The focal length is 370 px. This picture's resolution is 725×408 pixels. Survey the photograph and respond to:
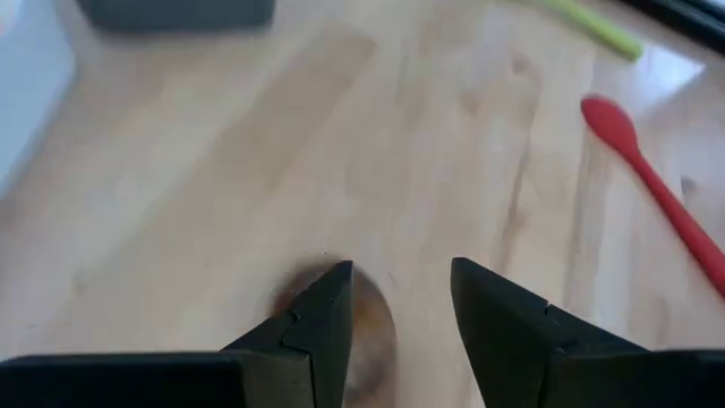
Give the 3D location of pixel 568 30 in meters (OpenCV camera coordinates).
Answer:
(0.215, -0.189, 0.385)

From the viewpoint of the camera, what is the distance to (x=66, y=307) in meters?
0.164

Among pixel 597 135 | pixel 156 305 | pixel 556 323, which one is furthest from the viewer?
pixel 597 135

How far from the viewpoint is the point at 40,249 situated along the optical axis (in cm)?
17.2

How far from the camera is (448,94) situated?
0.292 meters

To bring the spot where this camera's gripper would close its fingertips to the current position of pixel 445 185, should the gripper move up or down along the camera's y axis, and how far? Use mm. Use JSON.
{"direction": "up", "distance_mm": 35}

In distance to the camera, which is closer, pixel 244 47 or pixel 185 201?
pixel 185 201

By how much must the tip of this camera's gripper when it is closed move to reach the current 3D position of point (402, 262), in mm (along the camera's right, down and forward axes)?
(11, 12, 104)

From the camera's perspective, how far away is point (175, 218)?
194 mm

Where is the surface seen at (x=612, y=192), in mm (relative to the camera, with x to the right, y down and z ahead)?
(193, -13, 284)

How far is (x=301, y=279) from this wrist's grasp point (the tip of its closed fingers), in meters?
0.098

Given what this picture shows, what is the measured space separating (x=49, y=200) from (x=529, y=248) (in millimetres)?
275

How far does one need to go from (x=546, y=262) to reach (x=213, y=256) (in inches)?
7.98

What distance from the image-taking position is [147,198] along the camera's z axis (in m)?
0.196

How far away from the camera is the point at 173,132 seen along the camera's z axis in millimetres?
219

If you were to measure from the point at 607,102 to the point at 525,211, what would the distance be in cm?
16.8

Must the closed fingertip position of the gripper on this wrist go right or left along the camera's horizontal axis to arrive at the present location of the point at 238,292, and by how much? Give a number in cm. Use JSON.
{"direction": "left", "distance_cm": 7.4}

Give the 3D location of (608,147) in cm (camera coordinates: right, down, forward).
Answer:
(20.6, -5.1, 30.9)

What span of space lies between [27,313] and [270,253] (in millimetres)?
106

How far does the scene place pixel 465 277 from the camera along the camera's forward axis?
92 mm

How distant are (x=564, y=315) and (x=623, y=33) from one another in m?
0.479

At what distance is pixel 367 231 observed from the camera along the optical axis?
0.218m

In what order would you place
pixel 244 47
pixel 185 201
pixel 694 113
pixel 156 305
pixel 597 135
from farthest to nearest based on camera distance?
pixel 694 113 > pixel 597 135 > pixel 244 47 > pixel 185 201 > pixel 156 305

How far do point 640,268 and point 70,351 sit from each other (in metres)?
0.335

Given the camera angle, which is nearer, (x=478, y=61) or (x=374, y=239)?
(x=374, y=239)

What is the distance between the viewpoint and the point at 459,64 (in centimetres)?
31.4

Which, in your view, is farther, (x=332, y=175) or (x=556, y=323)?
(x=332, y=175)
